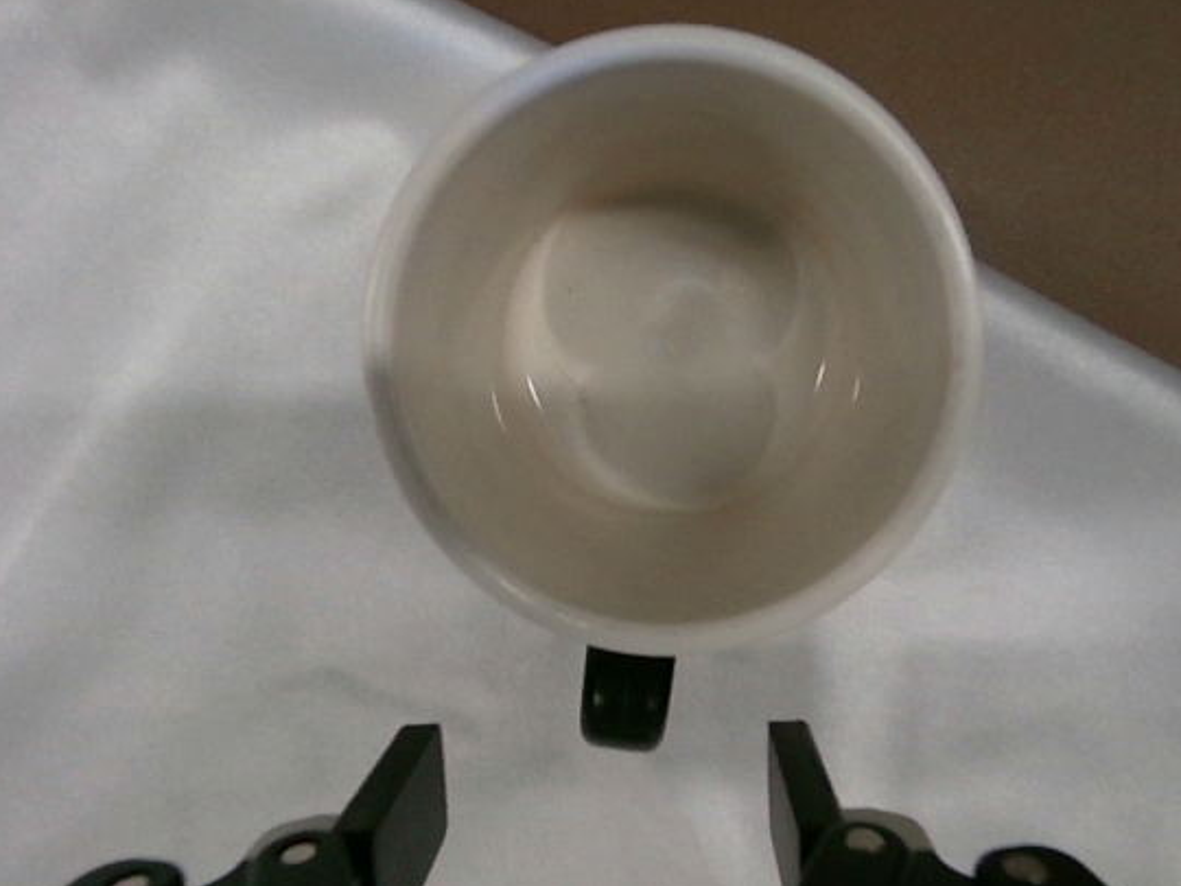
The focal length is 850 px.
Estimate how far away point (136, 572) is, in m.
0.22
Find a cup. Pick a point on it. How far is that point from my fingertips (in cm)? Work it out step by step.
Where the fingertips would meet: pixel (605, 755), depth ≈ 16.4 cm
Cup: pixel (672, 324), depth ≈ 20.9 cm
Forward = object depth - fingertip depth = 20.9 - 16.4 = 4.5 cm
Right of the fingertips ≈ 1.4 cm
Down from the fingertips ≈ -9.0 cm
Total distance = √(forward² + right² + down²) = √(4.5² + 1.4² + (-9.0)²) = 10.2 cm
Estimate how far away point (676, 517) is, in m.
0.21
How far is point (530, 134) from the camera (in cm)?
14.7
